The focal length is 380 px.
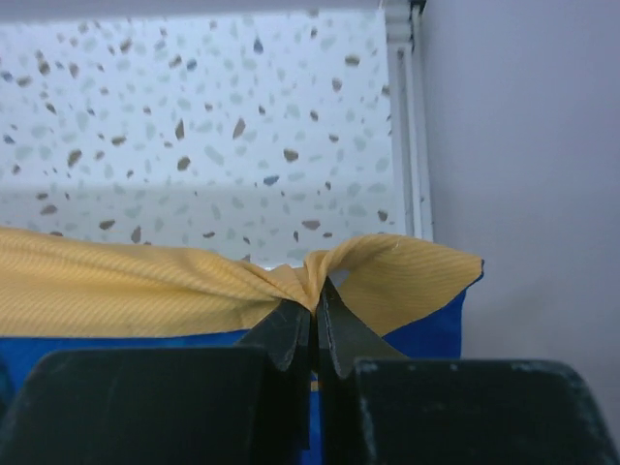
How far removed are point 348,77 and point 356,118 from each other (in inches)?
2.26

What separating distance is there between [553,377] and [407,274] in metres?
0.11

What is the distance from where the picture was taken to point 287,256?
43.3cm

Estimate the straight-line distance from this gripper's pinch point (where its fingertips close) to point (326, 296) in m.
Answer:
0.03

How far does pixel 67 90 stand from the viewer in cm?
48.3

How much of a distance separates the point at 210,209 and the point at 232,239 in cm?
4.6

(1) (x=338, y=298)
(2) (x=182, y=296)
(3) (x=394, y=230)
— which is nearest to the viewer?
(1) (x=338, y=298)

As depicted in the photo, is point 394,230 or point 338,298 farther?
point 394,230

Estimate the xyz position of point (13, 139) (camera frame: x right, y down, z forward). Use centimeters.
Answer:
(-38.2, -12.4, 47.2)

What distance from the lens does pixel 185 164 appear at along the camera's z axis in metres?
0.46

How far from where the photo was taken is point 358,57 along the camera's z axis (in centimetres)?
47.8

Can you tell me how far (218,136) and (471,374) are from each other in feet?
1.55

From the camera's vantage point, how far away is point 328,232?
1.433 feet

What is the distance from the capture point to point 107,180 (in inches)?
18.02

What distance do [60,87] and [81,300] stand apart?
0.46 m

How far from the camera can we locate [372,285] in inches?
5.68

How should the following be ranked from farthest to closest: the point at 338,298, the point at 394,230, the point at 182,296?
the point at 394,230, the point at 182,296, the point at 338,298

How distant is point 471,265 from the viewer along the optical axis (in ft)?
0.45

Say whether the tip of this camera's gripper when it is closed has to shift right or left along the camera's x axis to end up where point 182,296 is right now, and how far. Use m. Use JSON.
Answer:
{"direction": "left", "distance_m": 0.050}

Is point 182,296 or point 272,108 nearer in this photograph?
point 182,296

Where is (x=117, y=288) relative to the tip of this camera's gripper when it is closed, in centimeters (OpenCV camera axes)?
(-8.0, 0.2, 0.4)

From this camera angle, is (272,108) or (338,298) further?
(272,108)

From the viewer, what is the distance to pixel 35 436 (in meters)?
0.03

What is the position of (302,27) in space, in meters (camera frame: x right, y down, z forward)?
(-0.019, -0.273, 0.489)

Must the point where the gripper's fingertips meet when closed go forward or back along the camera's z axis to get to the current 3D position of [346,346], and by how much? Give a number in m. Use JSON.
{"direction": "back", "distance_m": 0.070}

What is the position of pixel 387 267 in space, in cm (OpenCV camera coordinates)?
(2.5, 1.1, 14.0)

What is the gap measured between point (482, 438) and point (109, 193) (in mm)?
505
